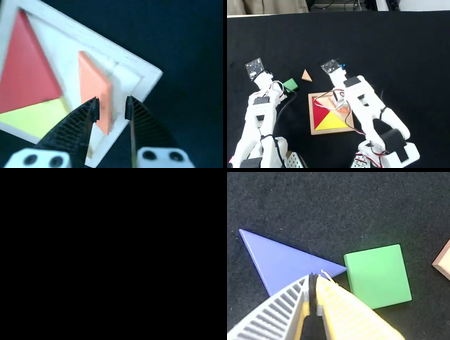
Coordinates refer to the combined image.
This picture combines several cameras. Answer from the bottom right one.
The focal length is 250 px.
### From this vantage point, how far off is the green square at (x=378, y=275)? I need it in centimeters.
14.9

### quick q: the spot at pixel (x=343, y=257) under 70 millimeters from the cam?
no

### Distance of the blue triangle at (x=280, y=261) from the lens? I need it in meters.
0.139

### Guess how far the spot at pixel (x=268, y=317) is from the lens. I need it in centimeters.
9.7

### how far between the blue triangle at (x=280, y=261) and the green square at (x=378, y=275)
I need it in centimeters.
5.8

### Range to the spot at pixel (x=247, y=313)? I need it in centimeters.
14.0

